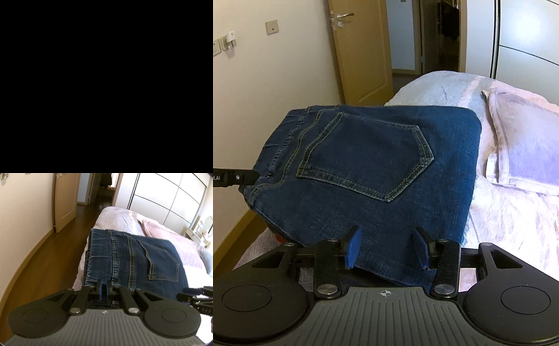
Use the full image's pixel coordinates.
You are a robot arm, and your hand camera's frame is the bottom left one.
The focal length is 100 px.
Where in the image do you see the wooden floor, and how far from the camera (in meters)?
(44,258), 1.029 meters

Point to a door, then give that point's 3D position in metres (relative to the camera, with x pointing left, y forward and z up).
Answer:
[65,199], at (0.613, 1.265, 0.913)

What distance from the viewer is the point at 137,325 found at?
0.146ft

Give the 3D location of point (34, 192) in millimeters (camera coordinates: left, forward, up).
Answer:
(751, 672, 707)

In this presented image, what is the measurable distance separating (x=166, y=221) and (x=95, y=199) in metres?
2.424

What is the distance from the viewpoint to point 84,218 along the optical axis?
1918mm

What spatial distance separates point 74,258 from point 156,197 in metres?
1.796

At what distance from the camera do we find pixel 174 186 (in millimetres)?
1196

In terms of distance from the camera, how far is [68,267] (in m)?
1.030

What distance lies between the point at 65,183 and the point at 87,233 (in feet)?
2.908

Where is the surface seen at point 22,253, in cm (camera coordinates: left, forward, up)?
(90.2, 81.1, 5.5)

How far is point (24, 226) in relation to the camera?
2.432 feet

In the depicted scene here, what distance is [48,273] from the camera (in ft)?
3.015

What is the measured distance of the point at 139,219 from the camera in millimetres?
717

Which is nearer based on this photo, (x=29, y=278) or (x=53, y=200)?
(x=29, y=278)

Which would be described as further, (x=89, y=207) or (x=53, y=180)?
(x=89, y=207)

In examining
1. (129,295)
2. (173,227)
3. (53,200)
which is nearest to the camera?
(129,295)

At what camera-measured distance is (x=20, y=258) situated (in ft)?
2.567

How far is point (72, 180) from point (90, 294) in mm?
1730

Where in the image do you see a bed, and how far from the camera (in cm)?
[117,218], 60.8 cm
